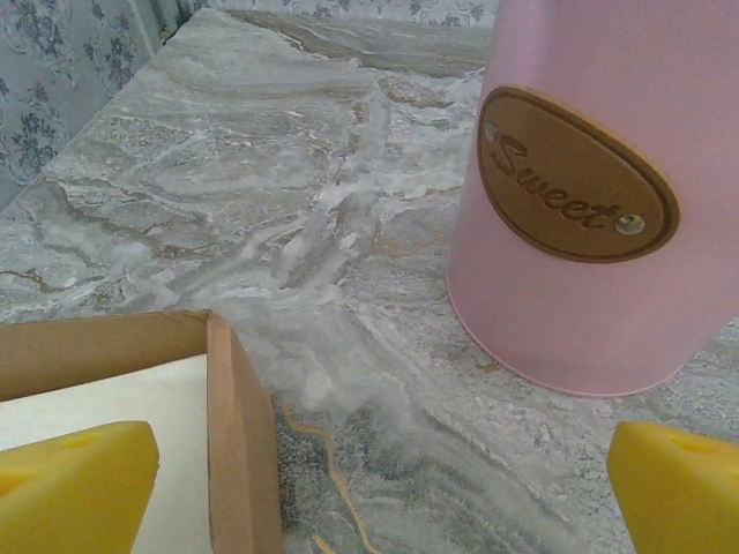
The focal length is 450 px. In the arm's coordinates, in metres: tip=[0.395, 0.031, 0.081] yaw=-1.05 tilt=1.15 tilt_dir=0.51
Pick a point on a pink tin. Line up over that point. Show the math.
Pink tin: at (591, 326)
Spot straight below the gripper: (379, 521)
Offset right in the image ≈ 0.063 m
Offset up in the image ≈ 0.043 m
Image right, in the arm's axes = (cos(yaw), sin(yaw)) = (cos(-1.05), sin(-1.05)) = (0.498, -0.867)
Image up, in the arm's axes = (-sin(yaw), cos(yaw)) = (0.867, 0.498)
Move = offset right * image right + offset up * image up = 0.063 * (0.498, -0.867) + 0.043 * (0.867, 0.498) = (0.069, -0.033) m
New position = tip + move = (0.395, 0.031) + (0.069, -0.033) = (0.464, -0.002) m
Distance to move = sqrt(0.069^2 + (-0.033)^2) = 0.076 m
Lined up before the move (within 0.02 m)? 0.076 >= 0.02, so no
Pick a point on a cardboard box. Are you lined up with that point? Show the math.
Cardboard box: at (47, 357)
Spot straight below the gripper: (379, 521)
Offset right in the image ≈ -0.094 m
Offset up in the image ≈ 0.031 m
Image right, in the arm's axes = (cos(yaw), sin(yaw)) = (cos(-1.05), sin(-1.05)) = (0.498, -0.867)
Image up, in the arm's axes = (-sin(yaw), cos(yaw)) = (0.867, 0.498)
Move = offset right * image right + offset up * image up = -0.094 * (0.498, -0.867) + 0.031 * (0.867, 0.498) = (-0.020, 0.097) m
New position = tip + move = (0.395, 0.031) + (-0.020, 0.097) = (0.375, 0.128) m
Distance to move = sqrt((-0.020)^2 + 0.097^2) = 0.099 m
Lined up (within 0.02 m)? 0.099 >= 0.02, so no
